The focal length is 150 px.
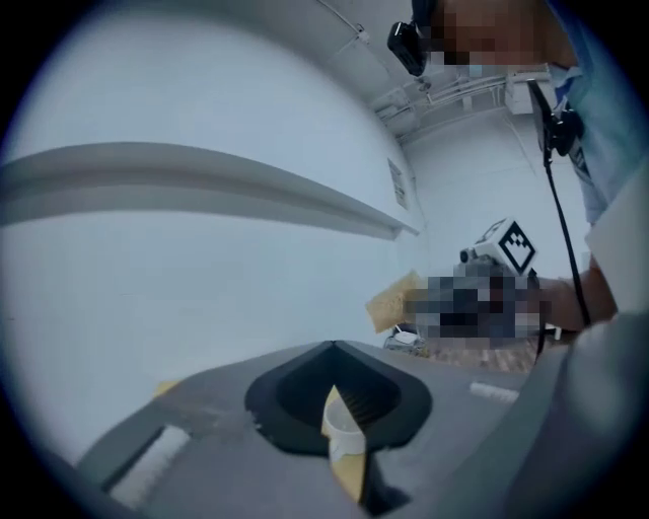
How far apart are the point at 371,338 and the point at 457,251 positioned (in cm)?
156.5

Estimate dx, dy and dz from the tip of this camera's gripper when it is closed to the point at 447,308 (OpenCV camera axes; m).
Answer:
(0.134, 0.002, 0.037)

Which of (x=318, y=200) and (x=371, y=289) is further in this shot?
(x=371, y=289)

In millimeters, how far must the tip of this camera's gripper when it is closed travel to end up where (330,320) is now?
791

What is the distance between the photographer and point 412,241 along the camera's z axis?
5.873 ft

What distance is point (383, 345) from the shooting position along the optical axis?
4.183ft

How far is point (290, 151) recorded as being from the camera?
552 mm

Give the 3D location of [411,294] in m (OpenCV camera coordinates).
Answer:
(0.108, 0.042, 0.177)

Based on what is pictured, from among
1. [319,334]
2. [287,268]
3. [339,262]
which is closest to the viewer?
[287,268]

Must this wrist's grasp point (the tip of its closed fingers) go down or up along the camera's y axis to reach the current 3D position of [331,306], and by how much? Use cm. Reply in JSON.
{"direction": "down", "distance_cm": 20.8}

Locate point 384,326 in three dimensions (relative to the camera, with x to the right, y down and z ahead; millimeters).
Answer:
(75, 83, 178)

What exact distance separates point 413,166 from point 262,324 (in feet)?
8.87

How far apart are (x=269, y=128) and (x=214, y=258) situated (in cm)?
56.2

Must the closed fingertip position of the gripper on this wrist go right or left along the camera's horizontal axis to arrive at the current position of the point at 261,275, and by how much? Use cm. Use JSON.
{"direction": "left", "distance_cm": 27.4}

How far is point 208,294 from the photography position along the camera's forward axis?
1.486 feet

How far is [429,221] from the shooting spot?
184.5 centimetres

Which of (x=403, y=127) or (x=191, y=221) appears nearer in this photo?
(x=191, y=221)

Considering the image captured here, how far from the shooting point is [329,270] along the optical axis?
87.1cm

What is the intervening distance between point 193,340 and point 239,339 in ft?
0.57

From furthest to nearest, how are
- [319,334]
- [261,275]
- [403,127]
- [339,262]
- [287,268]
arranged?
[403,127] > [339,262] > [319,334] > [287,268] > [261,275]

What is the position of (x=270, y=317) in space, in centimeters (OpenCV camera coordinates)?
(-23.6, 24.0, 60.8)

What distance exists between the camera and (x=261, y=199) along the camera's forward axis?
24.19 inches

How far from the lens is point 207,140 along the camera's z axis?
1.077 ft

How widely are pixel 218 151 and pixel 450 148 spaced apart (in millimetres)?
2674

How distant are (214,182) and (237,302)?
47.3 cm

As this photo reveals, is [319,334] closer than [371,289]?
Yes

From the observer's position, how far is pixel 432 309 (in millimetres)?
158
